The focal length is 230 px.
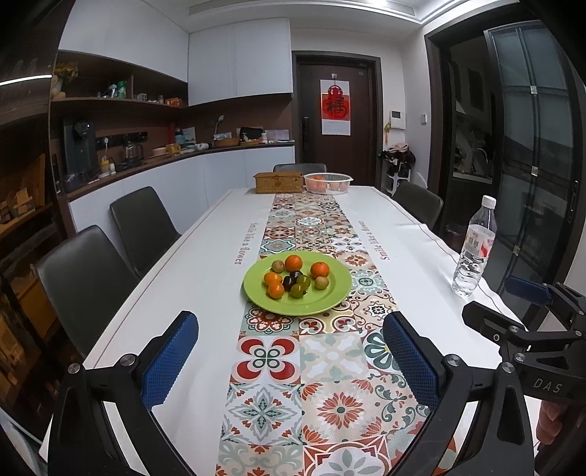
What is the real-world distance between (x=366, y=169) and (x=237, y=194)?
184.7cm

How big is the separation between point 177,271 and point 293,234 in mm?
360

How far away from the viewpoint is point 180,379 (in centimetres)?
26.2

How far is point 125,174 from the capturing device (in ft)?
3.03

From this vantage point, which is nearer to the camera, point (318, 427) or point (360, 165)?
point (318, 427)

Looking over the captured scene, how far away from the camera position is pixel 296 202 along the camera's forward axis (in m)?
1.00

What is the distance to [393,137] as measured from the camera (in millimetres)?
2085

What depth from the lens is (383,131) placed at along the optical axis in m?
2.07

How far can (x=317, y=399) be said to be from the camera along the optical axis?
0.24 metres

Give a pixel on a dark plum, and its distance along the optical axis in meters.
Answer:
(288, 282), 0.440 meters

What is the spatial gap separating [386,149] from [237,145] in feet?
5.23

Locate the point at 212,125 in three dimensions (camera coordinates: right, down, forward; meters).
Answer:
(-0.823, -1.308, 2.037)

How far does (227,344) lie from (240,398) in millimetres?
101

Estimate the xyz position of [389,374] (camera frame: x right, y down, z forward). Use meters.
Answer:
(0.141, 0.179, 0.265)

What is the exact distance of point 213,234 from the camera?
0.73 m

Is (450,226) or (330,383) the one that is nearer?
(330,383)

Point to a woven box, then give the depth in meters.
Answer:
(279, 182), 1.146 meters

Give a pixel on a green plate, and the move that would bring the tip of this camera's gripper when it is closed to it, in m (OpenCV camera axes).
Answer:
(322, 305), offset (0.056, 0.065, 0.253)

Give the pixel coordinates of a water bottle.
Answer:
(474,247)

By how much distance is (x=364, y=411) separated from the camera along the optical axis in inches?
8.63
